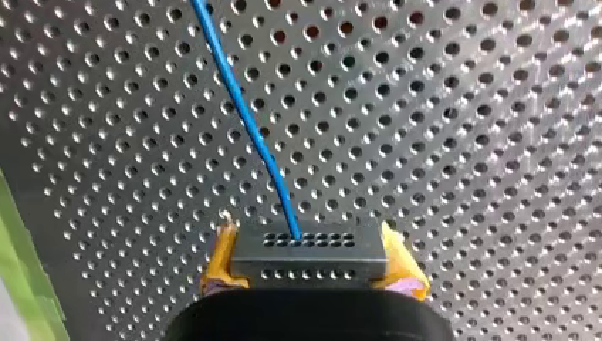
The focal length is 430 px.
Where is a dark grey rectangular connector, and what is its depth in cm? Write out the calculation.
Position in the image: (337, 257)
Edges: (233, 254), (385, 254)
Size in pixels = 385 − 233 = 152 px
Physical size ≈ 4.0 cm
Distance from the camera = focal length × physical size / size in pixels = 430 × 4.0 / 152 = 11.3 cm
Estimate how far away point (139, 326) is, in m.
0.381
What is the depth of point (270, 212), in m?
0.314
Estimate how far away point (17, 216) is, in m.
0.336
